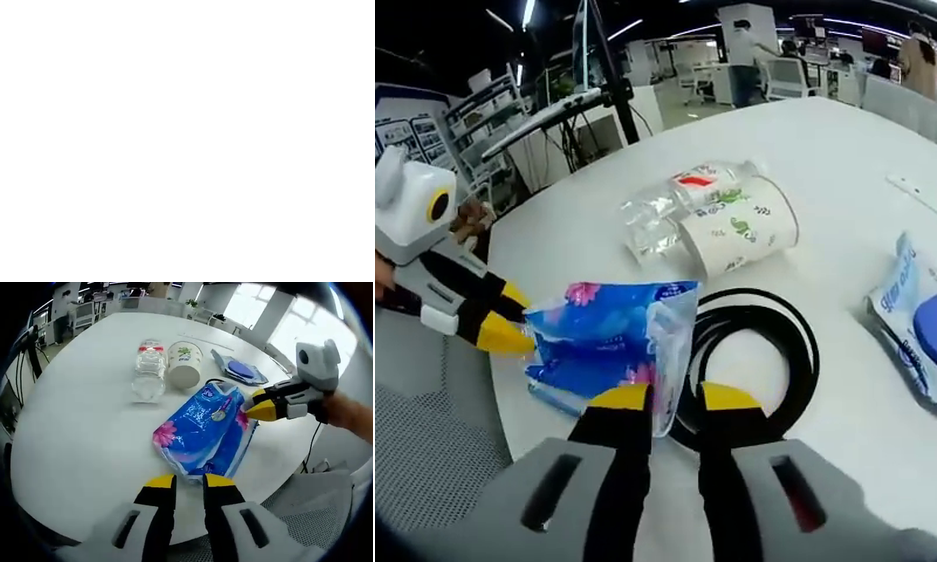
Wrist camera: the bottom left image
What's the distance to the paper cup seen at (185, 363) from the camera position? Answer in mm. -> 178 millimetres.
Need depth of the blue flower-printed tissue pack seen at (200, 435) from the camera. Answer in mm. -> 142 millimetres.
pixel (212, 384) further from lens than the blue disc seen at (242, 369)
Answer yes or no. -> No.
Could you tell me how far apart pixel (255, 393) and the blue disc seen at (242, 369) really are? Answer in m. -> 0.218 metres.
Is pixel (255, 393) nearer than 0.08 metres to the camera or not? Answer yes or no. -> No.
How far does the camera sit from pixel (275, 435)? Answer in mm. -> 243 millimetres.
